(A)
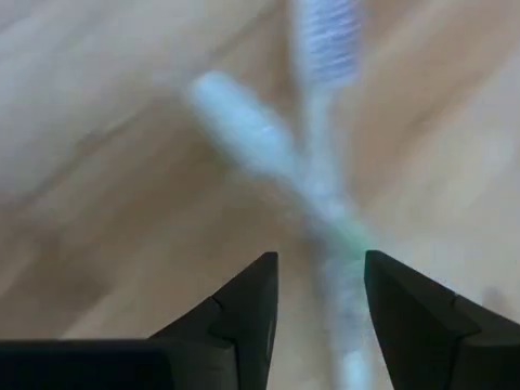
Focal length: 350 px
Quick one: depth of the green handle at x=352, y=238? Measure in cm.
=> roughly 13.0 centimeters
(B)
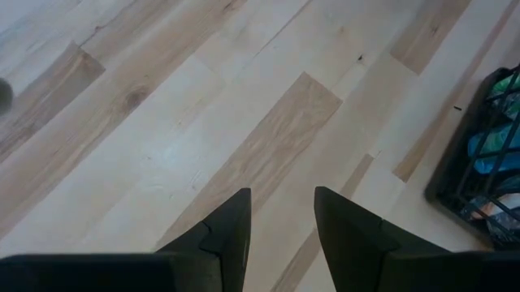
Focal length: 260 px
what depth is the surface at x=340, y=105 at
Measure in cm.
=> roughly 24.1 centimeters
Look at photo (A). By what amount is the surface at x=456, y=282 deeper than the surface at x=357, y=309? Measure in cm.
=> roughly 2.1 centimeters
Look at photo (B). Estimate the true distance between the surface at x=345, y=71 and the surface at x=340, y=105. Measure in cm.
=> roughly 3.7 centimeters
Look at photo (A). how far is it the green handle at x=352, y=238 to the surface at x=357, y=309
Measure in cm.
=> roughly 3.0 centimeters
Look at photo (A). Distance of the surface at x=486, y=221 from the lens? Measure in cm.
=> roughly 15.8 centimeters
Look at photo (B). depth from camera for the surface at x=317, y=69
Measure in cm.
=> roughly 24.7 centimeters
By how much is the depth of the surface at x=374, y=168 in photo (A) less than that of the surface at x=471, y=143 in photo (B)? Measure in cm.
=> 9.8 centimeters
